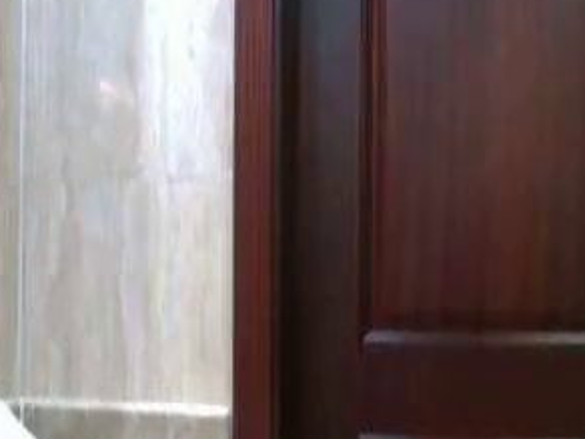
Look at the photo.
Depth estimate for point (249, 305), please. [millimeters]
1017 mm
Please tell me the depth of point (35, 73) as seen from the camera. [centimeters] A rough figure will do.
117 cm
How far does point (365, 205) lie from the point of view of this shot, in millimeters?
1105 mm
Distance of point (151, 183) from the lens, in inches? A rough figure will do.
43 in
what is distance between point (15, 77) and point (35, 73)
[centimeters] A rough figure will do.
3 cm
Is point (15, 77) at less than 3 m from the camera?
yes
